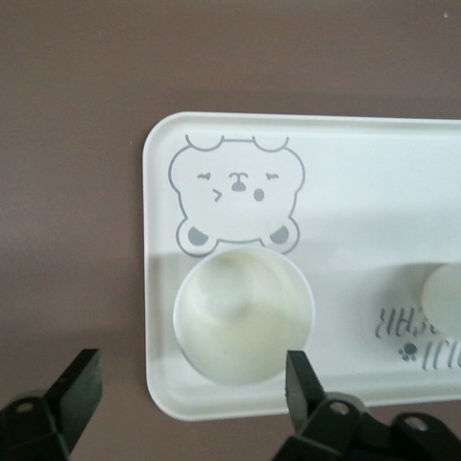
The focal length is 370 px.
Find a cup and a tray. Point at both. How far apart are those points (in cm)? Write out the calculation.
Cup: at (244, 303), depth ≈ 27.6 cm
Tray: at (372, 202), depth ≈ 29.1 cm
Offset in the image plane ≈ 12.7 cm
Depth offset = 29.1 − 27.6 = 1.5 cm
Total distance = √(offset in the image plane² + depth offset²) = √(12.7² + 1.5²) = 12.8 cm
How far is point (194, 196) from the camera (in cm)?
27.3
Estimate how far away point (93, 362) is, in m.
0.146
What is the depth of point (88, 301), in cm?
26.8
